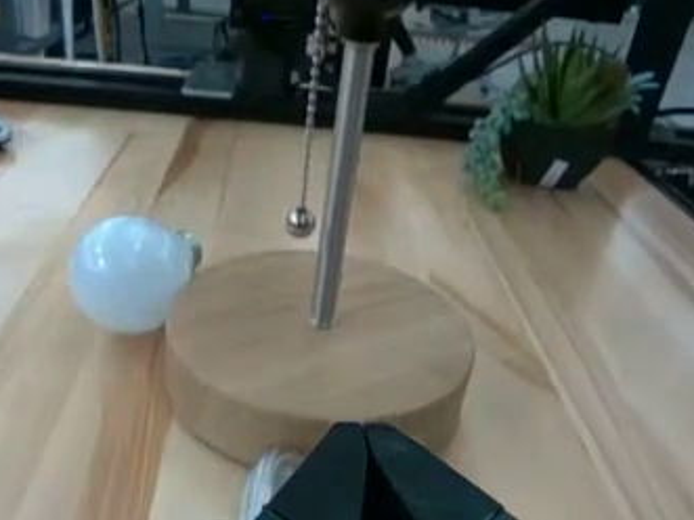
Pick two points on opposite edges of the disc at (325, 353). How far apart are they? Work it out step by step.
Physical size: about 13.5 cm
Opposite edges: (165, 364), (473, 344)
Size in the image = sqrt((473 - 165)^2 + (364 - 344)^2) = 309 px
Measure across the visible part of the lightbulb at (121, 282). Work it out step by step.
Physical size: about 5.6 cm
Opposite edges: (97, 324), (156, 223)
Size in the image = sqrt((156 - 97)^2 + (324 - 223)^2) = 117 px
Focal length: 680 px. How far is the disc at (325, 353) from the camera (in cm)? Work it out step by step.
Distance from the camera = focal length * physical size / size in the image = 680 * 13.5 / 309 = 29.7 cm
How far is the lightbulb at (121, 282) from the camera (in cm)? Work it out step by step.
Distance from the camera = focal length * physical size / size in the image = 680 * 5.6 / 117 = 32.5 cm
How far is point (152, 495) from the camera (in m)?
0.257
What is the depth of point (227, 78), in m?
0.696
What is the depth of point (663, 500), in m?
0.282
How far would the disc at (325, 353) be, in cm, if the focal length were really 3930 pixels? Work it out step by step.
Distance from the camera = focal length * physical size / size in the image = 3930 * 13.5 / 309 = 171.7 cm
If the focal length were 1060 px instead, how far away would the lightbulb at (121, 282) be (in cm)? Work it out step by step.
Distance from the camera = focal length * physical size / size in the image = 1060 * 5.6 / 117 = 50.7 cm
